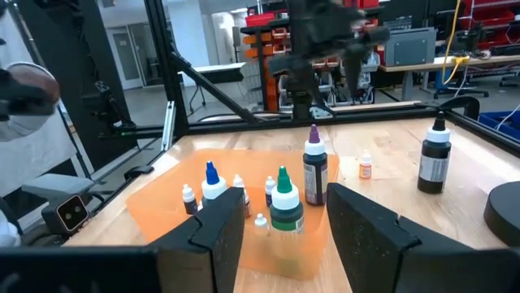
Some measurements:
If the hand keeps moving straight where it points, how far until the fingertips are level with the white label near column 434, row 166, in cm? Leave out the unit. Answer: 24.6
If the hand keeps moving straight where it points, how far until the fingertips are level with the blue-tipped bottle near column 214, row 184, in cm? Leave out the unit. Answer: 17.0
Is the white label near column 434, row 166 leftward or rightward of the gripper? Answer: right
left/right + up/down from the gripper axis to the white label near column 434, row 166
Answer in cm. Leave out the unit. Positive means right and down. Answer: [23.8, 10.1]
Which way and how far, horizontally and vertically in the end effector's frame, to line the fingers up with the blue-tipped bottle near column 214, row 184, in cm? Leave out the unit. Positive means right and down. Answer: [-6.3, 8.9]
